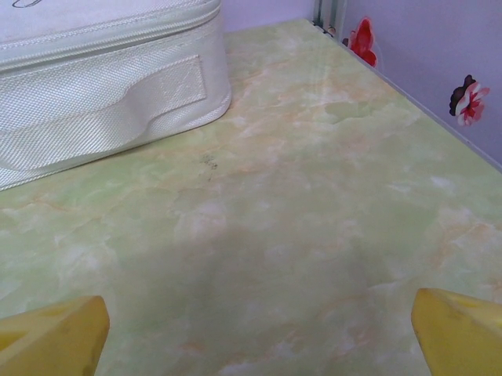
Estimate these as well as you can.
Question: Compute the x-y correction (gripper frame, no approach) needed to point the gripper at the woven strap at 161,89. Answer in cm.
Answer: left: 6.6, up: 4.6

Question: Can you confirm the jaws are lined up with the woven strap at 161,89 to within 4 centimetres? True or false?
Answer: false

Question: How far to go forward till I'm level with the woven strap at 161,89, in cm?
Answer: 15.3

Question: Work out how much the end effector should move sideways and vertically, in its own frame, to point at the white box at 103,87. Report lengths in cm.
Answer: left: 9.9, up: 5.0

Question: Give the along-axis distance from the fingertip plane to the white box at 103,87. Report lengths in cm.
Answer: 13.6

